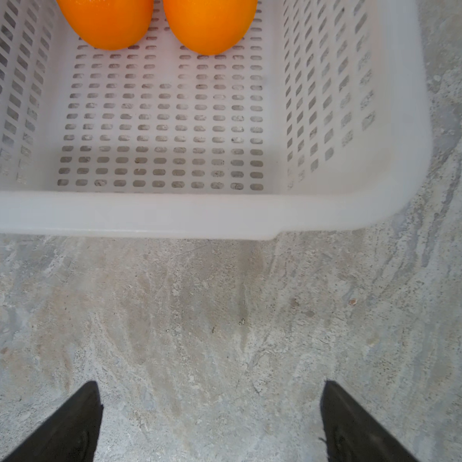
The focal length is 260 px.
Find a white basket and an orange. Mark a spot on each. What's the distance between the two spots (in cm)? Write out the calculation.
White basket: at (9, 127), depth: about 19.0 cm
Orange: at (111, 23), depth: about 20.2 cm
Offset across the image: about 10.7 cm
Depth offset = 20.2 - 19.0 = 1.2 cm
Total distance = sqrt(offset across the image^2 + depth offset^2) = sqrt(10.7^2 + 1.2^2) = 10.8 cm
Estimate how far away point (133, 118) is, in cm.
22.3
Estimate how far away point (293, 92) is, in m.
0.20
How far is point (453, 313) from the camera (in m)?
0.20
